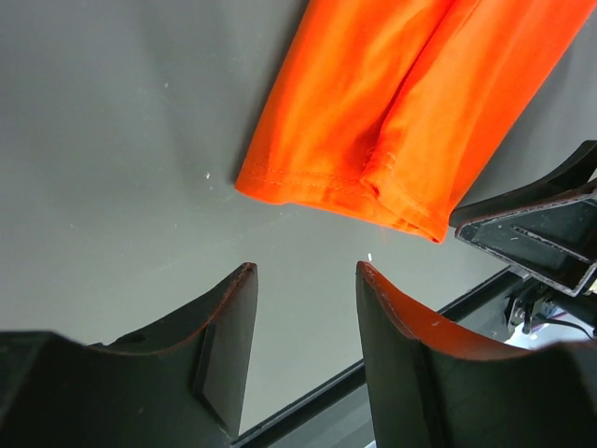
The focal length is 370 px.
Does this frame include the table? Yes.
